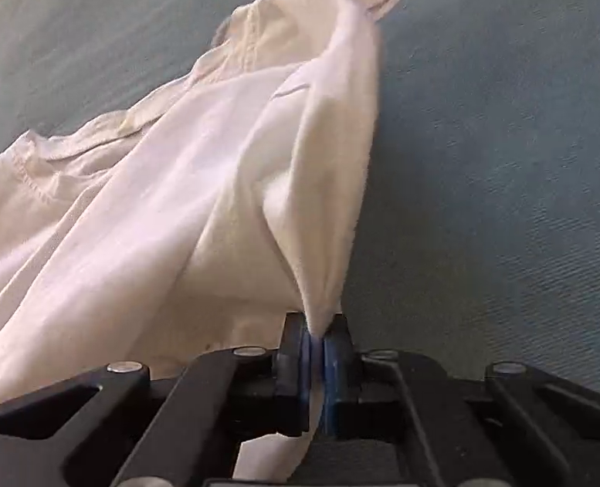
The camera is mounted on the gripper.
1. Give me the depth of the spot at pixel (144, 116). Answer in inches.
Somewhere near 12.2 inches.
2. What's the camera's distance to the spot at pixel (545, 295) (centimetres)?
Depth: 17.8 centimetres.
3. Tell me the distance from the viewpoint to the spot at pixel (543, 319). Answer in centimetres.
17.5 centimetres from the camera.
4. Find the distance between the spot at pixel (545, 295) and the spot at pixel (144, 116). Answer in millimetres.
About 232 millimetres.
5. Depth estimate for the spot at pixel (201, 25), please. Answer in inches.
Maybe 12.8 inches.
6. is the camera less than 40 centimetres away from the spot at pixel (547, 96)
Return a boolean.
true
